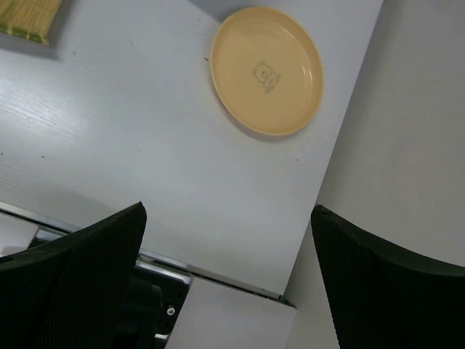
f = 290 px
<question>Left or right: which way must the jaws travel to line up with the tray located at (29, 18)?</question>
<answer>left</answer>
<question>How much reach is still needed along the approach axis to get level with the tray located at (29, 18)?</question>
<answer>roughly 9.7 inches</answer>
